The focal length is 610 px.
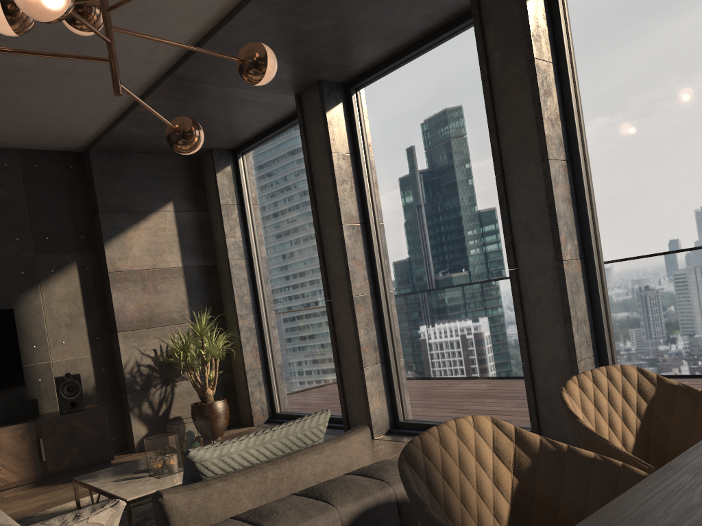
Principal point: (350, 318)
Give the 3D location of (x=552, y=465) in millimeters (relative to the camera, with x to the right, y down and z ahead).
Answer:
(453, 331, 1362)

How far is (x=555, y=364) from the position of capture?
146 inches

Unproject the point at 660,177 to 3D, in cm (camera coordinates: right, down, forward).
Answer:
(173, -79, 338)

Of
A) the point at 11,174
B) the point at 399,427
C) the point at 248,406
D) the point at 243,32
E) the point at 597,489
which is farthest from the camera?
the point at 248,406

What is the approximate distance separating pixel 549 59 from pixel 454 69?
33.4 inches

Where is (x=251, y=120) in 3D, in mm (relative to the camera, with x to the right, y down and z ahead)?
(-941, -1879, 5753)

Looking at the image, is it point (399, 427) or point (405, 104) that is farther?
point (399, 427)

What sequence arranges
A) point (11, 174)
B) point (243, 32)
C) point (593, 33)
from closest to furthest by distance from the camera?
1. point (593, 33)
2. point (243, 32)
3. point (11, 174)

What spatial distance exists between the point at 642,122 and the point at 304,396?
4.02 metres

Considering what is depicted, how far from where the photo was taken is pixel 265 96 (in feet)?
17.0

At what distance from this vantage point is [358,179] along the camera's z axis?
516 centimetres

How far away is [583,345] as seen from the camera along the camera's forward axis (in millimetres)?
3628

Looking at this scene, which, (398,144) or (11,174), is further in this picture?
(11,174)

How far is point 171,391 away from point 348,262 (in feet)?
8.34

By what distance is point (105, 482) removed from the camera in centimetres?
350

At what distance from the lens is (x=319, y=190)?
5217mm

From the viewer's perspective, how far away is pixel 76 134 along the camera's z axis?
18.3 feet

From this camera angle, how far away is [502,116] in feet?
12.4

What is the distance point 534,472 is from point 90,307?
5546 millimetres

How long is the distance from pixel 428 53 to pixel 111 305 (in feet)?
12.4

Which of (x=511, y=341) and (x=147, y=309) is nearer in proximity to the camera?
(x=511, y=341)

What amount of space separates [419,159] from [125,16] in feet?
7.34

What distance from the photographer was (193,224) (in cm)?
659
